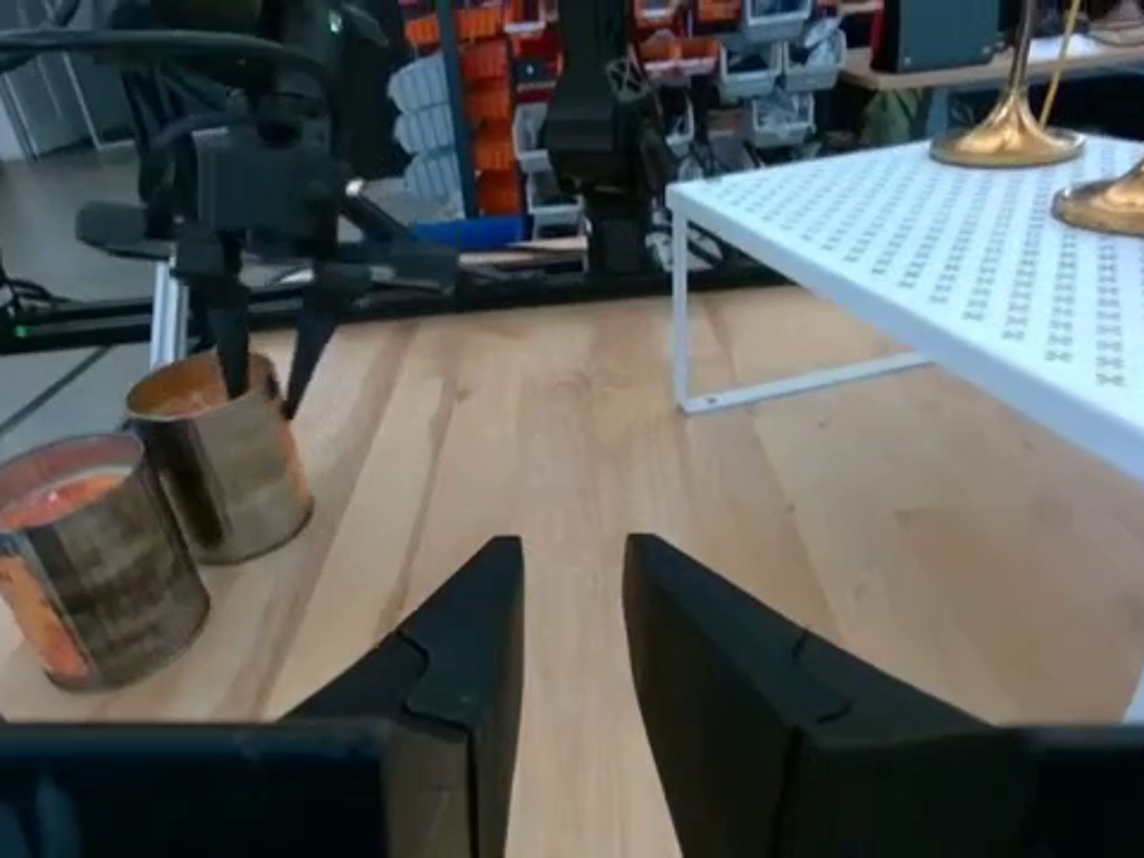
From one end to the other, the shiny metal can at (67, 523) is roughly 109 mm.
